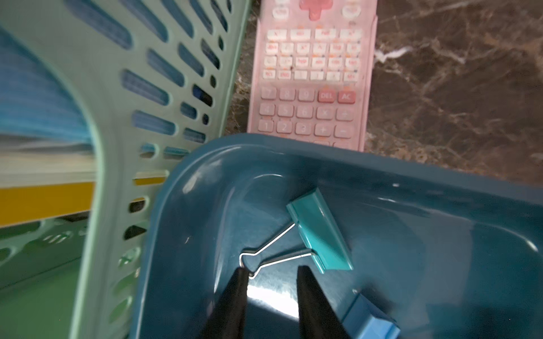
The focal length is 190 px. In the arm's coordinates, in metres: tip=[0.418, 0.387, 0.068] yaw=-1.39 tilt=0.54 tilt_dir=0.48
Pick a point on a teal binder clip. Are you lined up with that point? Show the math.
Teal binder clip: at (320, 232)
Going straight down, the gripper lands at: (282, 244)
Gap right in the picture ~ 0.027 m
Gap up in the picture ~ 0.012 m
Picture right, in the arm's axes = (cos(yaw), sin(yaw)) = (cos(-1.39), sin(-1.39)) = (0.180, -0.984)
Picture up, in the arm's axes = (-sin(yaw), cos(yaw)) = (0.984, 0.180)
Move = gap right * picture right + gap up * picture up = 0.027 * (0.180, -0.984) + 0.012 * (0.984, 0.180) = (0.017, -0.024) m
New position = tip + move = (0.418, 0.387) + (0.017, -0.024) = (0.435, 0.363) m
Length of the move = sqrt(0.017**2 + (-0.024)**2) = 0.029 m
Lined up (within 0.02 m)? 0.029 >= 0.02, so no
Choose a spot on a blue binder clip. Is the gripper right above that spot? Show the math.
Blue binder clip: at (369, 319)
Going straight down, the gripper lands at: (282, 244)
Gap right in the picture ~ 0.058 m
Gap up in the picture ~ -0.038 m
Picture right, in the arm's axes = (cos(yaw), sin(yaw)) = (cos(-1.39), sin(-1.39)) = (0.180, -0.984)
Picture up, in the arm's axes = (-sin(yaw), cos(yaw)) = (0.984, 0.180)
Move = gap right * picture right + gap up * picture up = 0.058 * (0.180, -0.984) + (-0.038) * (0.984, 0.180) = (-0.027, -0.064) m
New position = tip + move = (0.418, 0.387) + (-0.027, -0.064) = (0.391, 0.323) m
Length of the move = sqrt((-0.027)**2 + (-0.064)**2) = 0.069 m
Lined up (within 0.02 m)? 0.069 >= 0.02, so no
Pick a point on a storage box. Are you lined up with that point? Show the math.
Storage box: at (205, 164)
Going straight down, the gripper lands at: (282, 244)
Gap right in the picture ~ -0.033 m
Gap up in the picture ~ 0.053 m
Picture right, in the arm's axes = (cos(yaw), sin(yaw)) = (cos(-1.39), sin(-1.39)) = (0.180, -0.984)
Picture up, in the arm's axes = (-sin(yaw), cos(yaw)) = (0.984, 0.180)
Move = gap right * picture right + gap up * picture up = -0.033 * (0.180, -0.984) + 0.053 * (0.984, 0.180) = (0.046, 0.042) m
New position = tip + move = (0.418, 0.387) + (0.046, 0.042) = (0.464, 0.429) m
Length of the move = sqrt(0.046**2 + 0.042**2) = 0.062 m
Lined up (within 0.02 m)? 0.062 >= 0.02, so no
